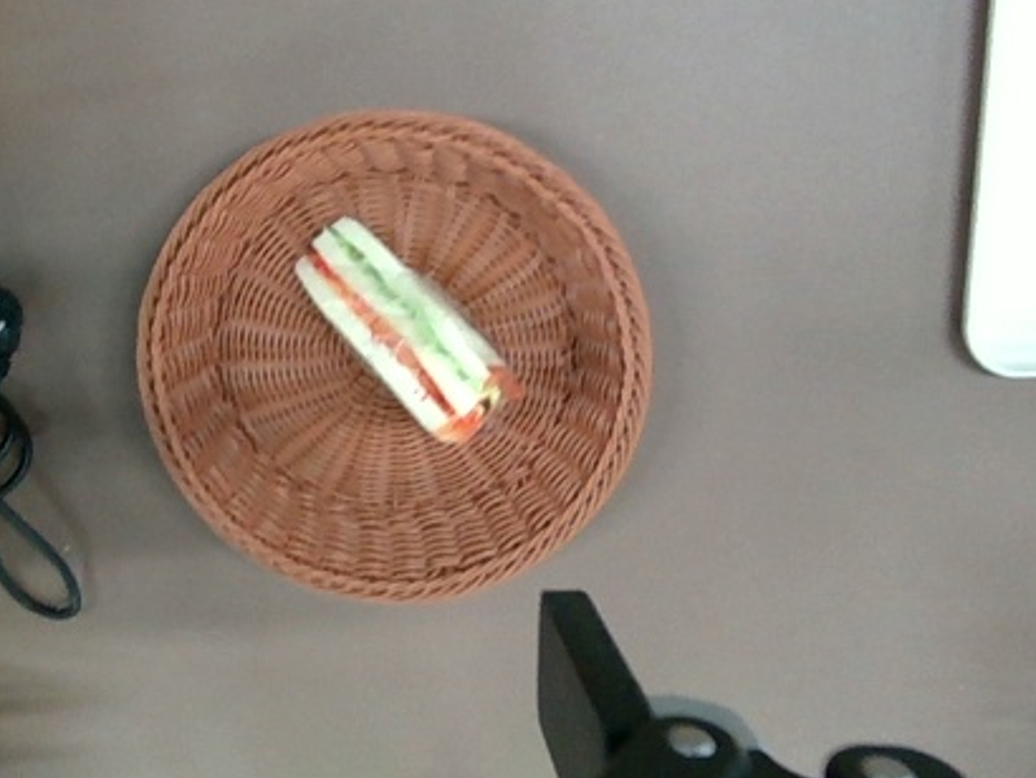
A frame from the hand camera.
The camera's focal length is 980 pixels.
- What's the actual width across the basket @ (299,471)?
a. 5.2 cm
b. 16.5 cm
c. 9.2 cm
d. 29.4 cm
- d
- How long would a straight line from the sandwich @ (403,327) to the basket @ (299,471) be?
a. 15.6 cm
b. 7.8 cm
c. 3.9 cm
d. 2.0 cm
- a
